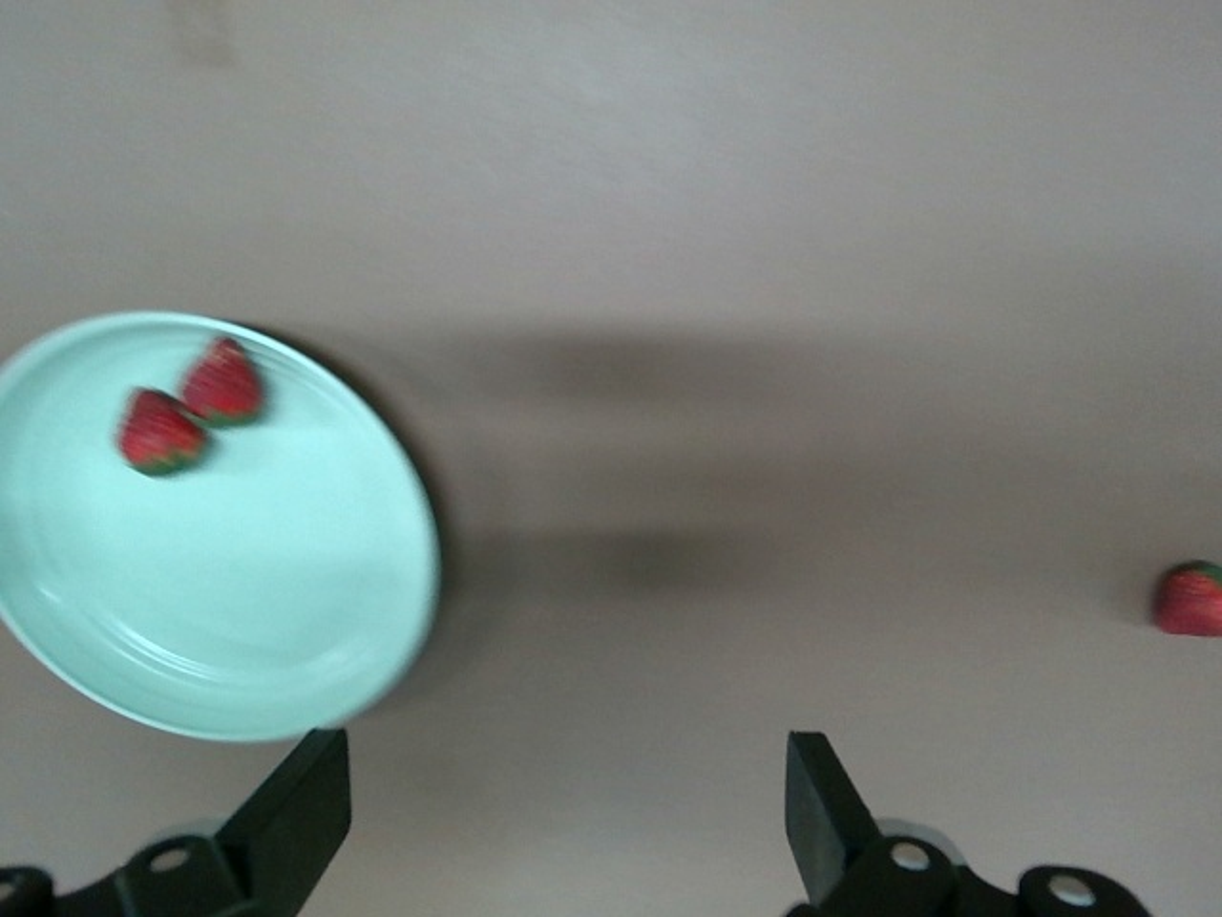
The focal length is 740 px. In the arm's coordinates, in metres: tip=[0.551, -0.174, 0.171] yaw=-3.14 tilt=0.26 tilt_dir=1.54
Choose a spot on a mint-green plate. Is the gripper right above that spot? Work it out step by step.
Mint-green plate: pixel (243, 597)
Going straight down, the gripper lands at: (596, 472)
Error right in the image: about -0.167 m
Error up in the image: about -0.057 m
Image right, in the arm's axes = (cos(yaw), sin(yaw)) = (cos(-3.14), sin(-3.14)) = (-1.000, -0.002)
Image up, in the arm's axes = (-sin(yaw), cos(yaw)) = (0.002, -1.000)
Move = error right * image right + error up * image up = -0.167 * (-1.000, -0.002) + (-0.057) * (0.002, -1.000) = (0.167, 0.057) m
Goal = tip + move = (0.551, -0.174) + (0.167, 0.057) = (0.718, -0.117) m
Distance to move = sqrt(0.167^2 + 0.057^2) = 0.176 m
Lined up (within 0.02 m)? 0.176 >= 0.02, so no
